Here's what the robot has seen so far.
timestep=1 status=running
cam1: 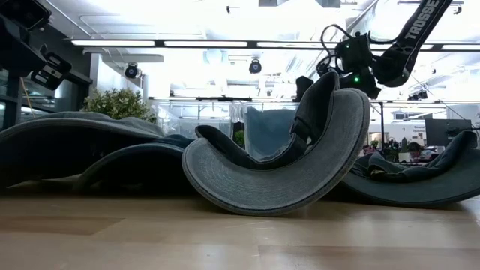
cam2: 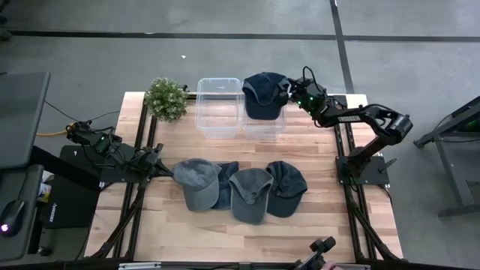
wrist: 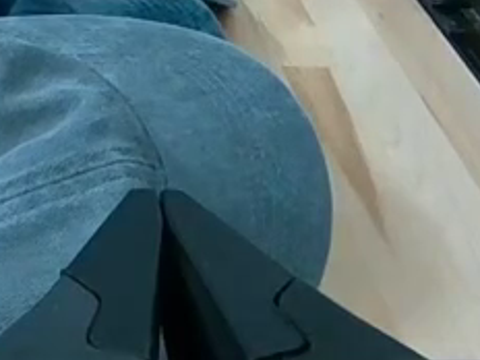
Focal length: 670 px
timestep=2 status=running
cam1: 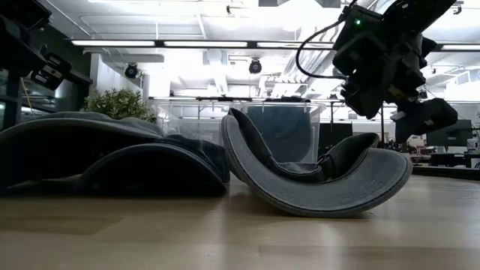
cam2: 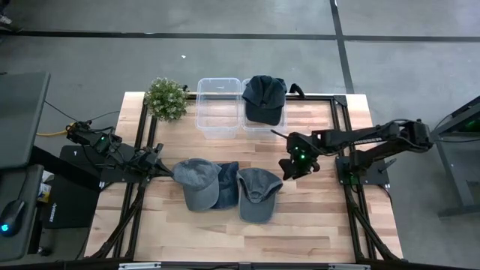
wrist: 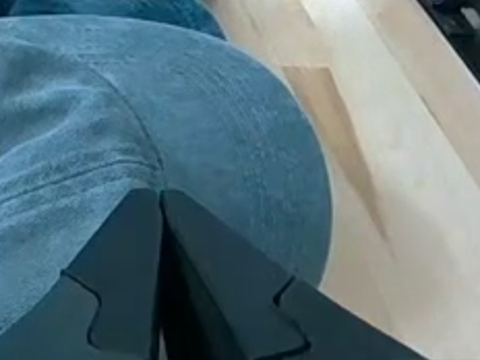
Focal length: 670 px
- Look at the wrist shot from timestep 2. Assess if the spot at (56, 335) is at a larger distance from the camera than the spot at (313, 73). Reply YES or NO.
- NO
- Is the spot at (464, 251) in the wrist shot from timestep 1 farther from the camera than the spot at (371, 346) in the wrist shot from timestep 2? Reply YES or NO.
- YES
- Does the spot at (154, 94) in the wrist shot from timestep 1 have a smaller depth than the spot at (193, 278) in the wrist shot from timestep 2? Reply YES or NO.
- NO
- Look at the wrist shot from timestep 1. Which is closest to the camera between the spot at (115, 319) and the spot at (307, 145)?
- the spot at (115, 319)
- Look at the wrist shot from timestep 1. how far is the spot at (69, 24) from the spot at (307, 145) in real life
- approx. 10.9 cm
